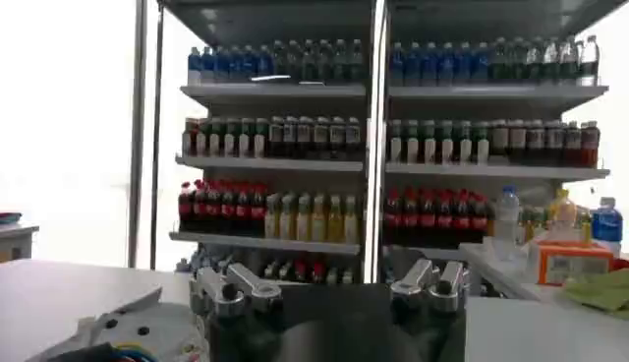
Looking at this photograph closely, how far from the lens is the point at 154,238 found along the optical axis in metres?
1.456

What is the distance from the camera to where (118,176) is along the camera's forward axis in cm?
231.8

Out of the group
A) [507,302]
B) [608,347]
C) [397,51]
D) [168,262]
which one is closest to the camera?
[608,347]

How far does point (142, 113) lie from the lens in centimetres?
223.9

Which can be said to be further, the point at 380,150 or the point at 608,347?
the point at 380,150

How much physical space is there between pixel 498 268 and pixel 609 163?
4.495 feet

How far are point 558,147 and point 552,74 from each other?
1.048 ft

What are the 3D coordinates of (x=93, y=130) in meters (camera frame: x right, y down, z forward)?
(-1.628, -0.413, 2.337)

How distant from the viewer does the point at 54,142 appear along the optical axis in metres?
2.381

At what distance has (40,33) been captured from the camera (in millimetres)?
2355

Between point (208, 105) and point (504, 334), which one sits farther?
point (208, 105)

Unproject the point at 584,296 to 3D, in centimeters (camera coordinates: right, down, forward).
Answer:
(52.4, 21.5, 63.5)

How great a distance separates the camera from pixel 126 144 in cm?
230.5

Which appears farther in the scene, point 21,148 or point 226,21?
point 21,148

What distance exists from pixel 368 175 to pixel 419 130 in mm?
347

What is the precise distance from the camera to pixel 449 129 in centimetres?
141.0

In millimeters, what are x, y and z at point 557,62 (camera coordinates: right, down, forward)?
(1019, -531, 1369)

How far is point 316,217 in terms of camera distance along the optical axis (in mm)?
1451

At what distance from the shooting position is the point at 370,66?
4.331ft

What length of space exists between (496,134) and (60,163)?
112.23 inches

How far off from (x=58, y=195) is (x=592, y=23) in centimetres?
341.1

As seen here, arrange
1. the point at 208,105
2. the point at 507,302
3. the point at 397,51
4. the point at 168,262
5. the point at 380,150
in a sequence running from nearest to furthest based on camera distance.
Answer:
1. the point at 507,302
2. the point at 380,150
3. the point at 397,51
4. the point at 208,105
5. the point at 168,262

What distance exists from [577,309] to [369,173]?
79.5cm
